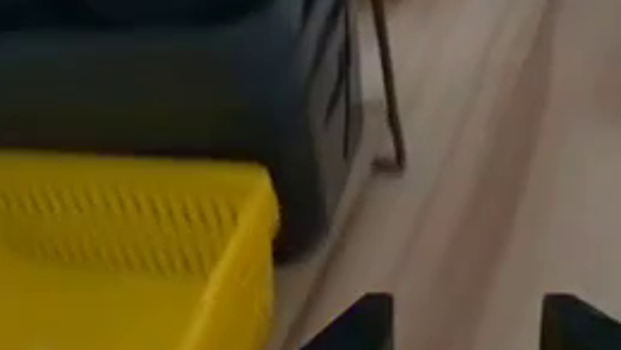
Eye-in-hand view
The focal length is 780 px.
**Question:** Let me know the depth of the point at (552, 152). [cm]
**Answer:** 44.6

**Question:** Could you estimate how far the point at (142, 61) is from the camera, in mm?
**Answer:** 292

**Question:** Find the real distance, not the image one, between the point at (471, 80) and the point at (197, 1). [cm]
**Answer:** 18.9

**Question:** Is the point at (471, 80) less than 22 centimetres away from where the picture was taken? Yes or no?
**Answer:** No.

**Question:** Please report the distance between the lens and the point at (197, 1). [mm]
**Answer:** 442

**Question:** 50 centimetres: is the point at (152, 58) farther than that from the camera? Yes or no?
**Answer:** No.

